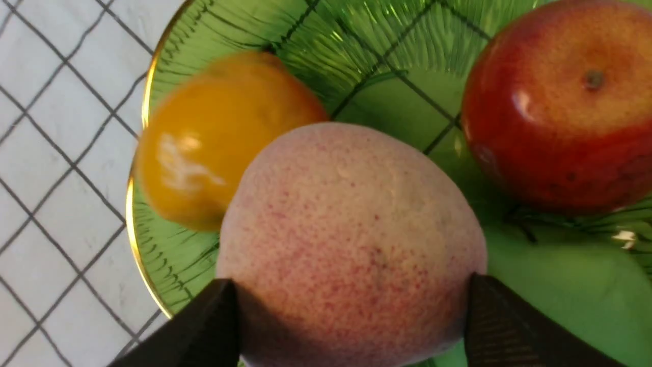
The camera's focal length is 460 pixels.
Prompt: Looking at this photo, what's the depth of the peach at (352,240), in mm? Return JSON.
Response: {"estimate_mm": 105}

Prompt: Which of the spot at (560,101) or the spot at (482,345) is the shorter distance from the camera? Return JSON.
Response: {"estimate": "spot at (482,345)"}

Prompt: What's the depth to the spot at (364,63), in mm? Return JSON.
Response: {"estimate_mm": 228}

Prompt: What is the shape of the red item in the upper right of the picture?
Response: It is round.

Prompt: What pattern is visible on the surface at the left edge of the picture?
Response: Dark crisscrossing lines on white

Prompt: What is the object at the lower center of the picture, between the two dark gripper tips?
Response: It appears to be a pinkish, speckled fruit resembling a peach.

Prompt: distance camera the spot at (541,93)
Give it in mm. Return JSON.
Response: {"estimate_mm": 147}

